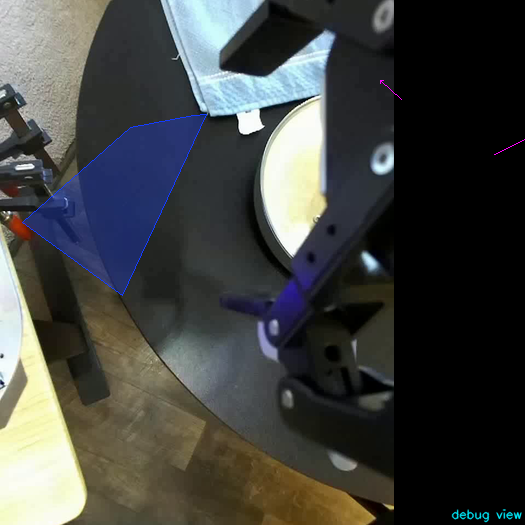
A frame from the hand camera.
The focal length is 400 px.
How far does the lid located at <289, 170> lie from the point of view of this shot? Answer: around 55.8 cm
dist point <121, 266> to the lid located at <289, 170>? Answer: around 26.7 cm
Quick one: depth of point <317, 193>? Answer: around 55.7 cm
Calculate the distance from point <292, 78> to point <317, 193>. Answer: around 17.4 cm
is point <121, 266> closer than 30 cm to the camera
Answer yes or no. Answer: no
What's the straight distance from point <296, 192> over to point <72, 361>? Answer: around 95.8 cm
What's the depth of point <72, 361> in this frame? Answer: around 124.6 cm
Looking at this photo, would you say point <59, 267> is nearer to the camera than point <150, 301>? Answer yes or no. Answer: no
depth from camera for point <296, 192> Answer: around 55.4 cm
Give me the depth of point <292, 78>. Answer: around 58.0 cm
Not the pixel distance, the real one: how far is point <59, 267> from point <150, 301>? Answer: around 84.4 cm
